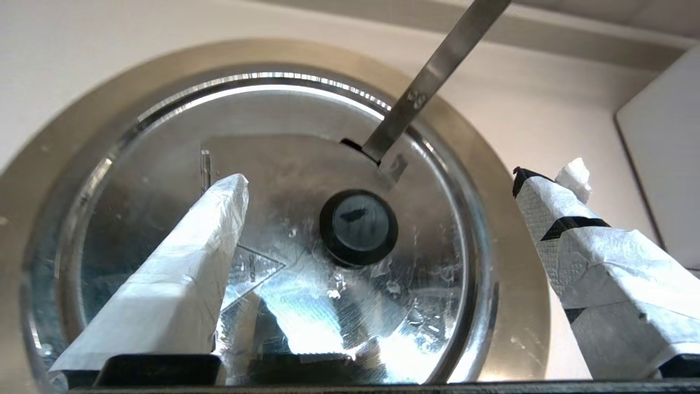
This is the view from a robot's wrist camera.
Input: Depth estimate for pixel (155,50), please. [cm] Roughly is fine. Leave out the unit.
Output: 24
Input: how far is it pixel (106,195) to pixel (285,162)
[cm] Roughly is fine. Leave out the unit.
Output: 10
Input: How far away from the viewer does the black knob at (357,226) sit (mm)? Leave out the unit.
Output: 190
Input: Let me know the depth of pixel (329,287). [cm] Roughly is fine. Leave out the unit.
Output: 19
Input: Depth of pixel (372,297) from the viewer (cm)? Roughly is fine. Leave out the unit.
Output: 19
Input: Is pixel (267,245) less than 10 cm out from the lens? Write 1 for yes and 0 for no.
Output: 0
